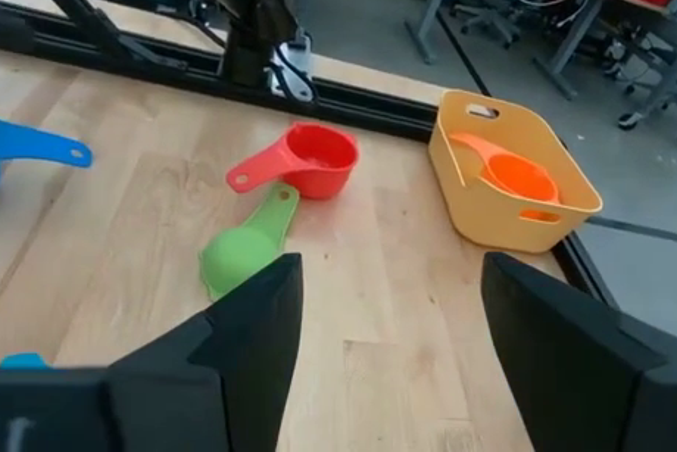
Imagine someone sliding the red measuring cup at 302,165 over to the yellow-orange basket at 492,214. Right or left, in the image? right
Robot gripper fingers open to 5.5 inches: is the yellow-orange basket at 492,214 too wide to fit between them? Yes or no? yes
